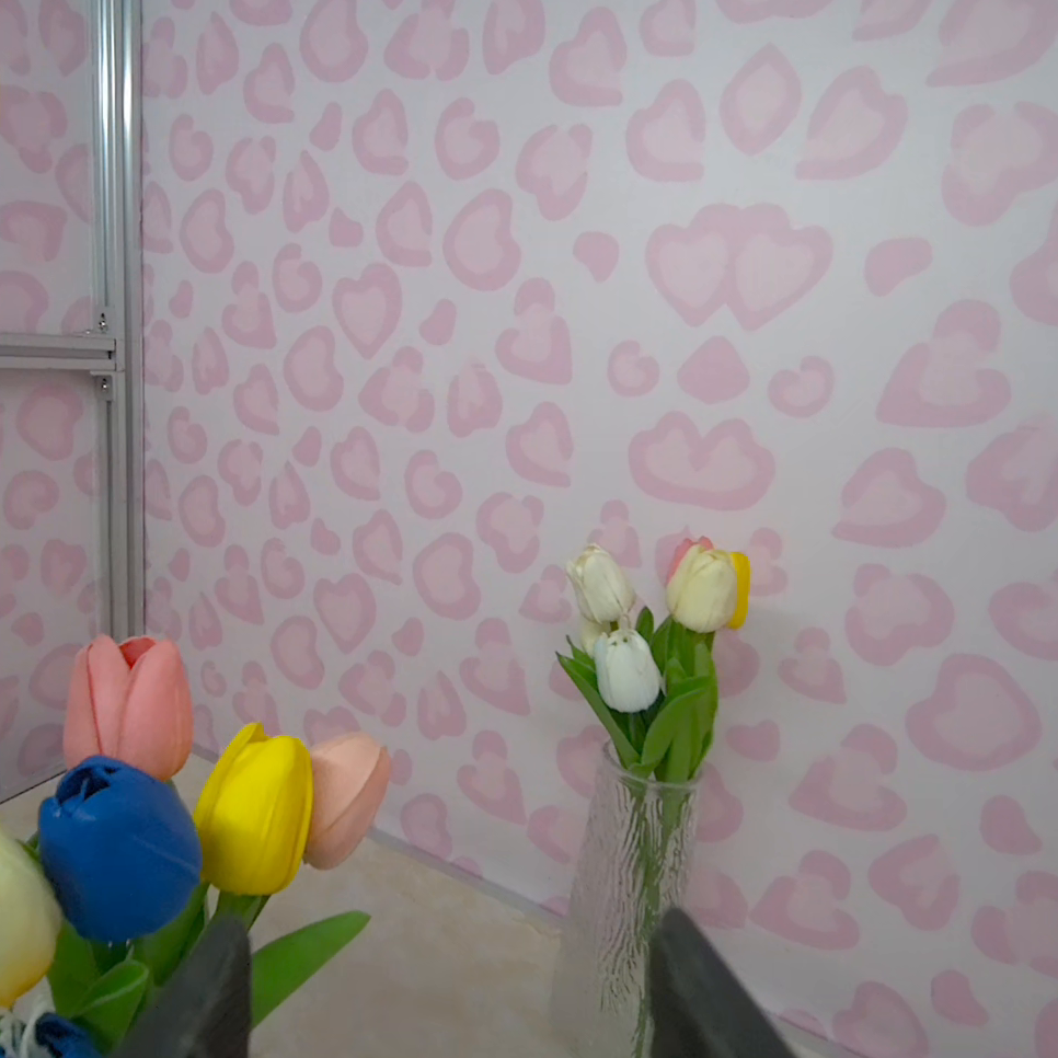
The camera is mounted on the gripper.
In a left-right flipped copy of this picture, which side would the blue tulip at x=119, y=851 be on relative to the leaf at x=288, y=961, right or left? Right
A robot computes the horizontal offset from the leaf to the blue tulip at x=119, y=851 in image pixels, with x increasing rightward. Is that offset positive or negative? Negative
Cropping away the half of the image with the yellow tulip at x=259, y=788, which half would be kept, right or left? Right
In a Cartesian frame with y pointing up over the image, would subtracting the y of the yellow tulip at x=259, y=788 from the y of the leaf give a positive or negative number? Negative
